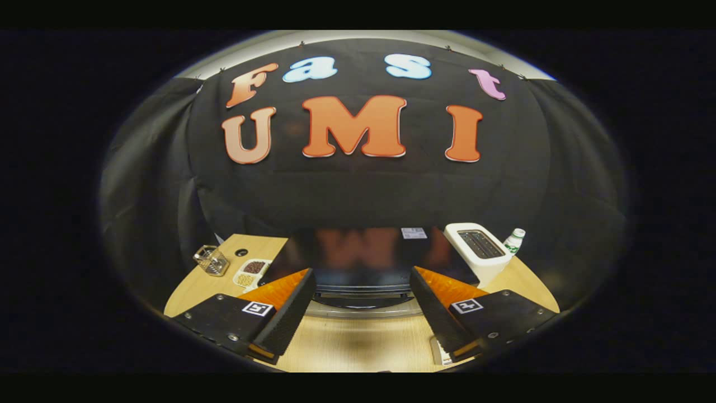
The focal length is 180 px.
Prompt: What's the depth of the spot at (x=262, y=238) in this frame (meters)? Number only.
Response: 0.711

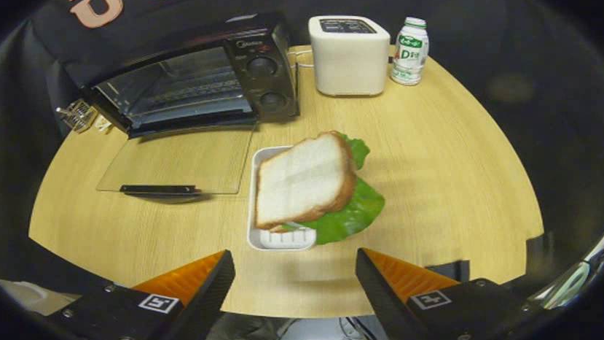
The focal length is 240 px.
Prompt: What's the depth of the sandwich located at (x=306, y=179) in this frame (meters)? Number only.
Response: 0.222

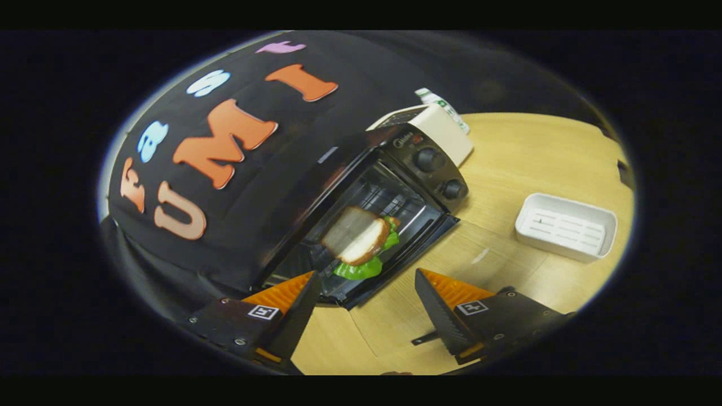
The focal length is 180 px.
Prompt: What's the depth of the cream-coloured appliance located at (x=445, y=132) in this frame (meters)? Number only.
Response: 0.304

